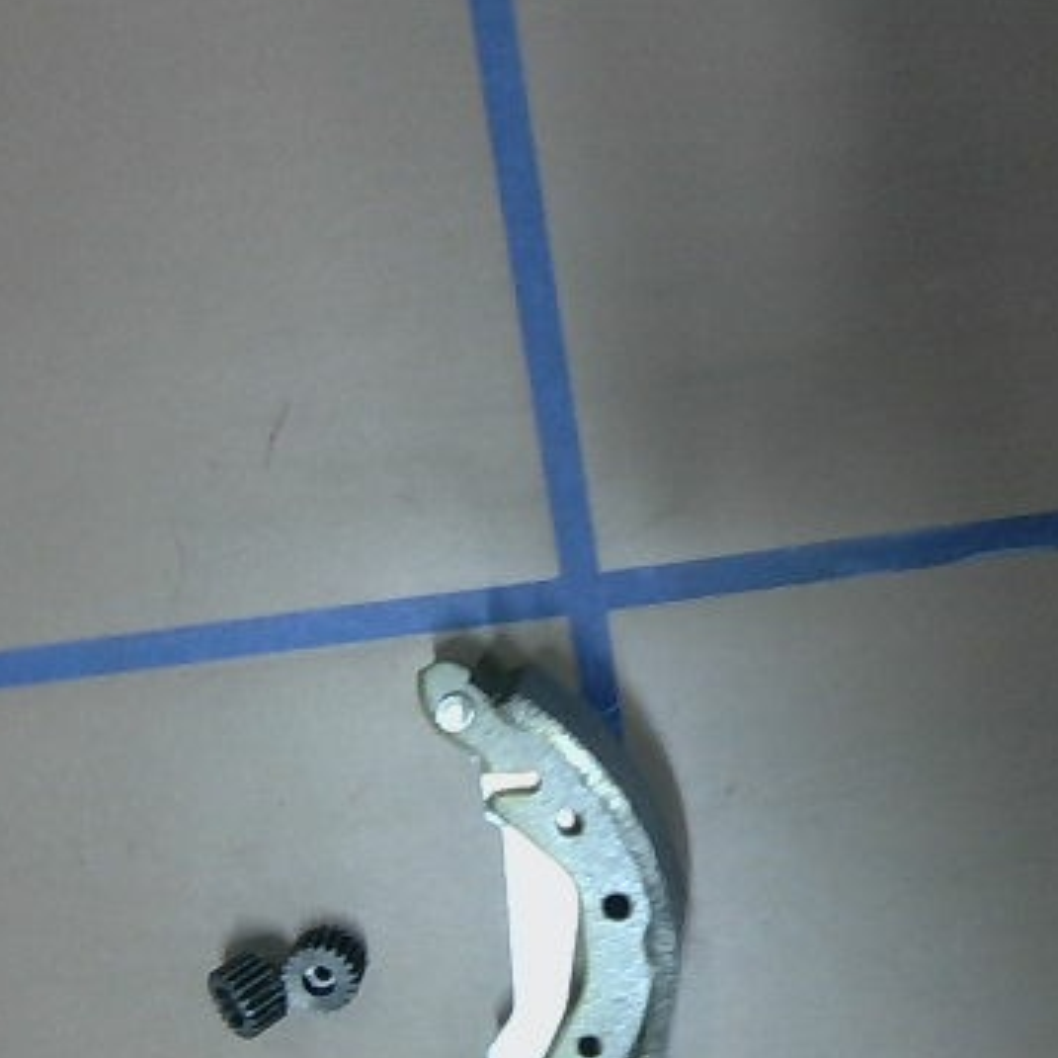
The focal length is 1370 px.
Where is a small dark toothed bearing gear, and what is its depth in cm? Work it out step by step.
Location: (250, 991)
Edges: (228, 959), (271, 1023)
Span in the image = sqrt((271 - 228)**2 + (1023 - 959)**2) = 77 px
Physical span ~ 2.1 cm
Distance from the camera = focal length * physical span / span in the image = 1370 * 2.1 / 77 = 37.4 cm
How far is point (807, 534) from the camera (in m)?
0.347
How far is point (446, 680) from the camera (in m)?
0.342
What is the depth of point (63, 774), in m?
0.368
